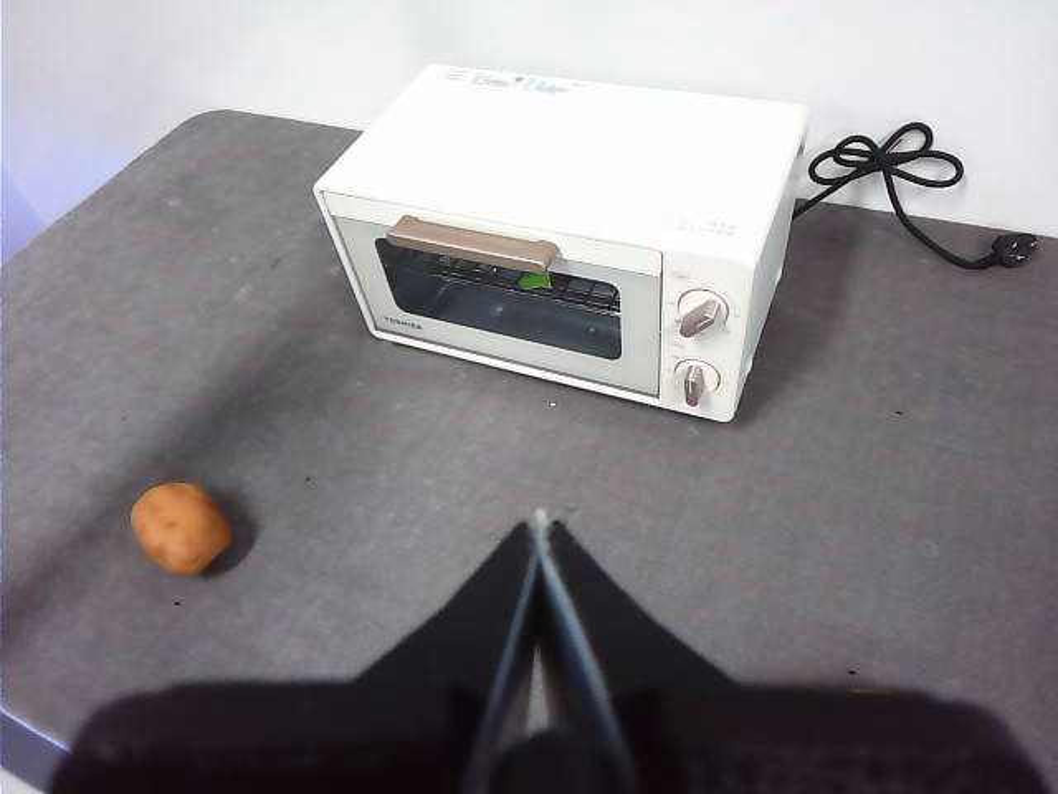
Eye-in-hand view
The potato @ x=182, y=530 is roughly 8 cm across.
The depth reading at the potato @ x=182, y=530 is 58 cm.
